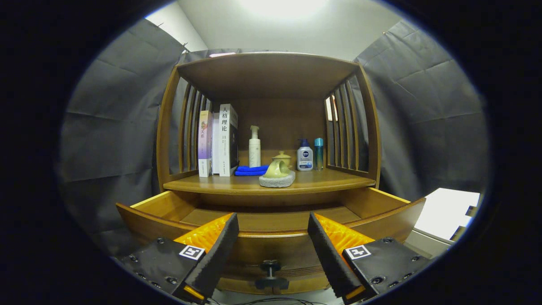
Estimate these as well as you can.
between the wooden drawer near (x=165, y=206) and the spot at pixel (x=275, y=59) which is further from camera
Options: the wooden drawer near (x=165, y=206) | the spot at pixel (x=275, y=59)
the spot at pixel (x=275, y=59)
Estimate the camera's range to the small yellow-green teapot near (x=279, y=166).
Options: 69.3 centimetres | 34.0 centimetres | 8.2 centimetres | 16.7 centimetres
34.0 centimetres
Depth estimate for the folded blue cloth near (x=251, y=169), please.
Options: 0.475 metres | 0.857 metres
0.475 metres
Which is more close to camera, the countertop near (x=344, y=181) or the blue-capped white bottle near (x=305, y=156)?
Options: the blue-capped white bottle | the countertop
the countertop
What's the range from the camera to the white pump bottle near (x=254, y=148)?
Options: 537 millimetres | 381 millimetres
537 millimetres
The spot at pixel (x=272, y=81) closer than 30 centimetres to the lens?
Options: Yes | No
No
